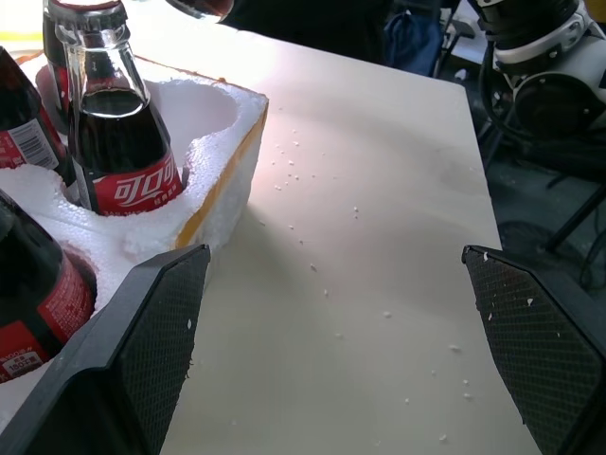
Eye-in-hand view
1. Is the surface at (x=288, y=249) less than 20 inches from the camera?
Yes.
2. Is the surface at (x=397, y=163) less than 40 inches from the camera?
Yes.
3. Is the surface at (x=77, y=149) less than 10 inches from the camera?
Yes.
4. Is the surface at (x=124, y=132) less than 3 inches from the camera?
No.
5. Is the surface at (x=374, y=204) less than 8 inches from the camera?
No.
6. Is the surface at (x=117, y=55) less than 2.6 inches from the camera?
No.
